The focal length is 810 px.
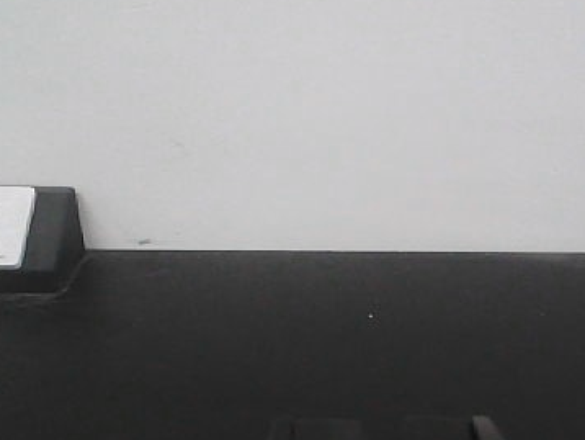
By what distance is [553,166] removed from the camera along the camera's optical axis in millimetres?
774

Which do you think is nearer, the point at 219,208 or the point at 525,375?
the point at 525,375

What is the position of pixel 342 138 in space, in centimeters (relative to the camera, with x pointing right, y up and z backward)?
(4.8, 7.8, -77.6)

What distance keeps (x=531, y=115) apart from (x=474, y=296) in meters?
0.182

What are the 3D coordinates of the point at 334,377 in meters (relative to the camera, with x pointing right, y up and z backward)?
(0.032, -0.123, -0.623)

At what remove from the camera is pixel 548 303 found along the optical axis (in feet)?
2.357

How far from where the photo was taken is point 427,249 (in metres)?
0.819

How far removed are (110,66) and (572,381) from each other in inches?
19.16

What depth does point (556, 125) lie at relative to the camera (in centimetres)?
75.7

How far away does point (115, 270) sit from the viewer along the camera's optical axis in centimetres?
79.3

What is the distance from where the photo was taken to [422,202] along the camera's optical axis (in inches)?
31.41

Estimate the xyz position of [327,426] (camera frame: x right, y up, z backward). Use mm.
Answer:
(5, -29, -113)

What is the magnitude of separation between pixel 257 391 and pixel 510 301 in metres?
0.259

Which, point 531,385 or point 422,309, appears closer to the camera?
point 531,385

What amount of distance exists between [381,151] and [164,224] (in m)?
0.229

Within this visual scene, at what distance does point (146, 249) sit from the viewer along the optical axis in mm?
834

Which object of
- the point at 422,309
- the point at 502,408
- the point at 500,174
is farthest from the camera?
the point at 500,174

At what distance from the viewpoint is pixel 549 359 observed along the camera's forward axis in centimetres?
63.7

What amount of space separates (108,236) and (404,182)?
0.982 ft

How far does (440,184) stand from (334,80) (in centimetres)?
14.5

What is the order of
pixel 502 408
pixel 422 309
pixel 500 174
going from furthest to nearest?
pixel 500 174 → pixel 422 309 → pixel 502 408

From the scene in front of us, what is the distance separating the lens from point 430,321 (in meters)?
0.695

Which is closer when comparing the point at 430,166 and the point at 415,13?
the point at 415,13
